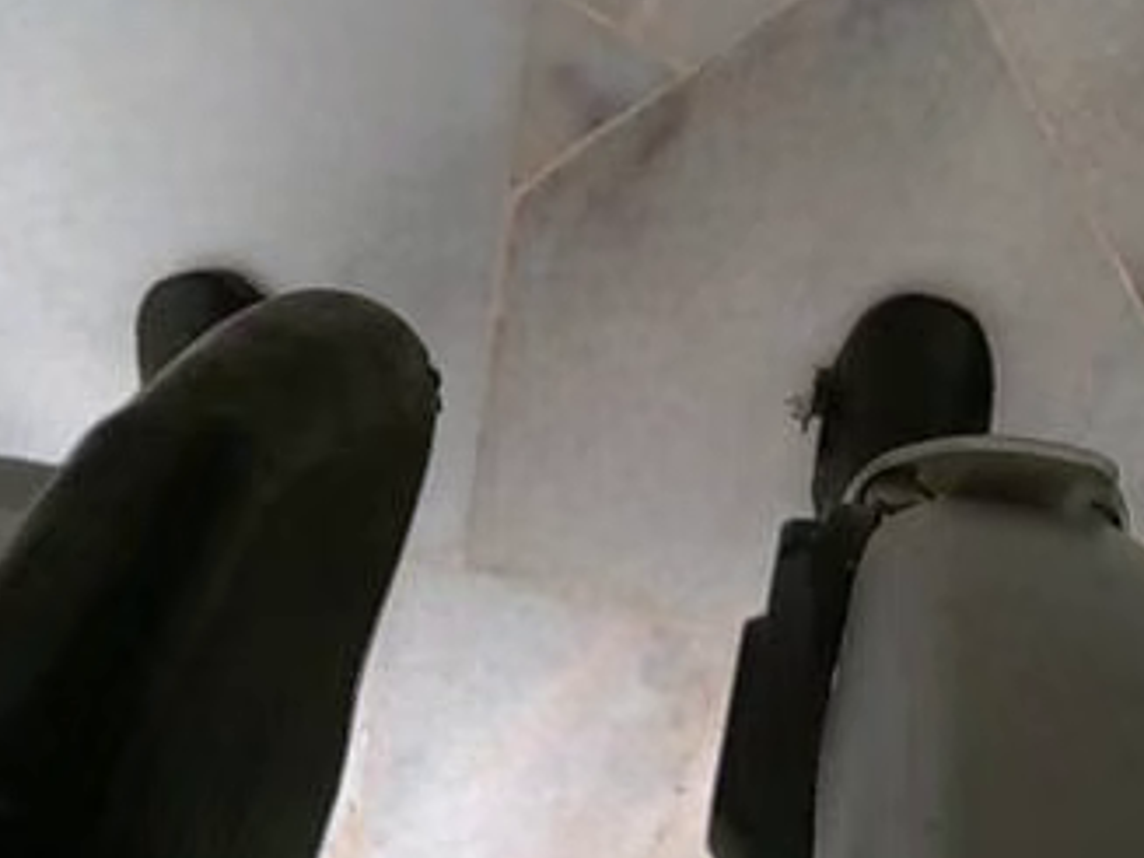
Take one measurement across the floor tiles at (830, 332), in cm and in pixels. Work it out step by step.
Physical span ≈ 29.7 cm
Endpoints: (471, 530), (1079, 197)
Span in the image = √((1079 - 471)² + (530 - 197)²) = 693 px
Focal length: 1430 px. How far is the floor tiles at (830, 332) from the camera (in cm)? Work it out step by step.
Distance = focal length × physical span / span in the image = 1430 × 29.7 / 693 = 61.3 cm
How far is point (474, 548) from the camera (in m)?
0.634
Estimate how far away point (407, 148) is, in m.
0.601
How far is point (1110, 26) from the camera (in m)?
0.578
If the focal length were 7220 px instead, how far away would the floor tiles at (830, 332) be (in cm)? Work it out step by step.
Distance = focal length × physical span / span in the image = 7220 × 29.7 / 693 = 309.4 cm
